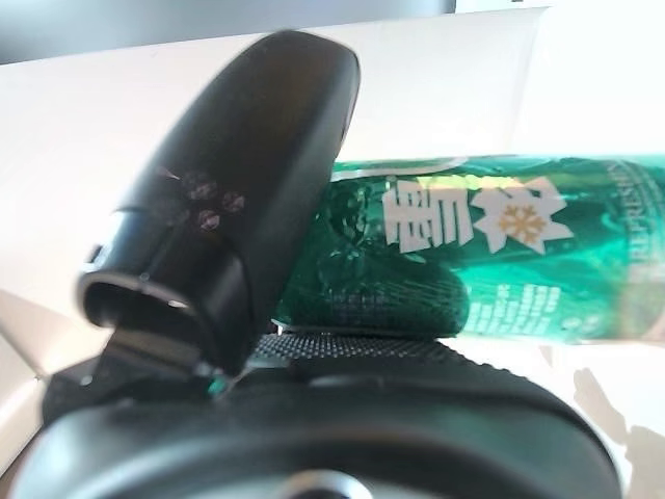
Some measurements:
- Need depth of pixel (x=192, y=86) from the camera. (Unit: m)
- about 0.284 m
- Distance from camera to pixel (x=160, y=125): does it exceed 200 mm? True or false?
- true
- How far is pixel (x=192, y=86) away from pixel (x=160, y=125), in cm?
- about 5.3 cm
